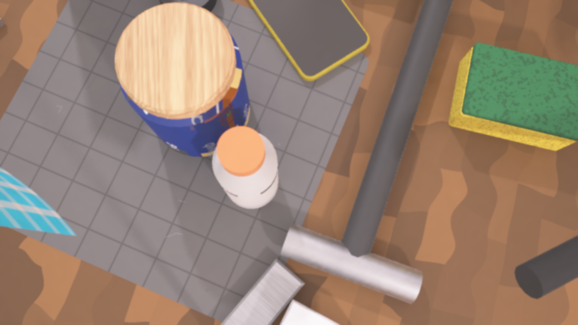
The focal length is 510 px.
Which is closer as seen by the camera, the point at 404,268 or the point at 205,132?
the point at 205,132

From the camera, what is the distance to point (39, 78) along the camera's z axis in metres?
0.453

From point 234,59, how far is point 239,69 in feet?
0.051

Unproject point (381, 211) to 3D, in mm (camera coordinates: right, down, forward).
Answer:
(74, 39, 412)

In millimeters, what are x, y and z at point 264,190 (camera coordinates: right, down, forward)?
(-17, 20, 365)

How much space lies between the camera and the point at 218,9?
47.0 centimetres

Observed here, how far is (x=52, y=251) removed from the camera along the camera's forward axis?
0.422m

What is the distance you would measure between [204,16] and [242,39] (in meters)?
0.125

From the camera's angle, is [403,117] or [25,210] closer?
[25,210]

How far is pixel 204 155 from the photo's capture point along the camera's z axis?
0.430m

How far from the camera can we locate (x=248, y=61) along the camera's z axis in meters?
0.460

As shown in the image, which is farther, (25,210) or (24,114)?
(24,114)

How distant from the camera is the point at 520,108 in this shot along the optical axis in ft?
1.350

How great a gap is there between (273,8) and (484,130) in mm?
215

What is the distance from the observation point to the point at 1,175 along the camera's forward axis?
0.935ft

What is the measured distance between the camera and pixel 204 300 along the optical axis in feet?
1.363

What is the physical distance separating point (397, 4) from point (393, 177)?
0.550 ft
